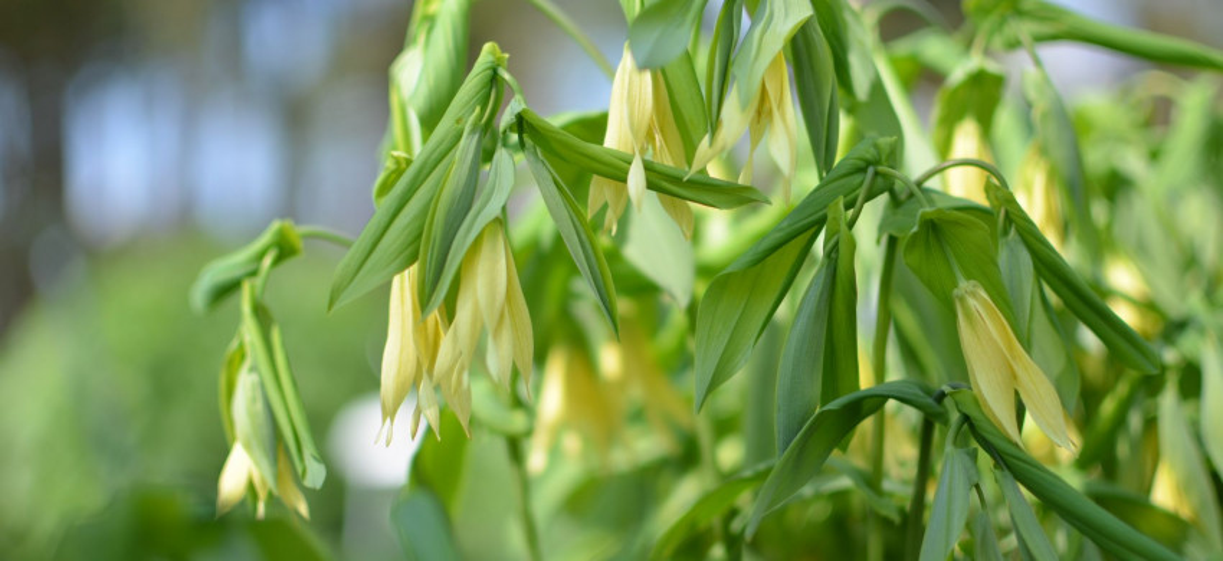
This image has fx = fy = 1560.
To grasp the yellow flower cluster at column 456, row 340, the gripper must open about 38 millimeters.
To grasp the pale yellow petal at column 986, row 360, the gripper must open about 9 millimeters.
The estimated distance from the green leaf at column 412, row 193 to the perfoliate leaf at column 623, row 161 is 47 millimeters.
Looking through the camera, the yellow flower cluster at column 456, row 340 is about 348 millimeters away.
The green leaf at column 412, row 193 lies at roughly 345 millimeters from the camera.
